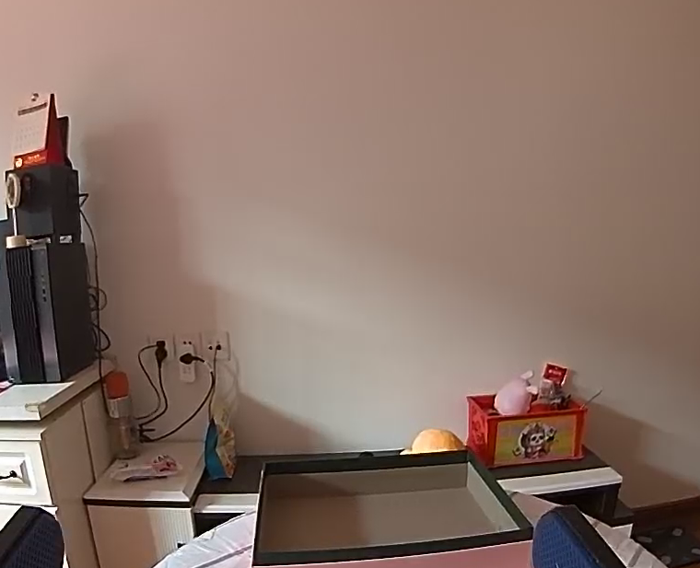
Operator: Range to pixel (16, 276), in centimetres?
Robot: 128.4 cm
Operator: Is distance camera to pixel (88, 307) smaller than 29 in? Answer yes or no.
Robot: no
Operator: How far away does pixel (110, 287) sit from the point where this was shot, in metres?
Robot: 1.652 m
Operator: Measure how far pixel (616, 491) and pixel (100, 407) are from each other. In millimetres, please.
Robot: 1503 mm
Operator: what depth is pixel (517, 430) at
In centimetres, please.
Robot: 154.6 cm
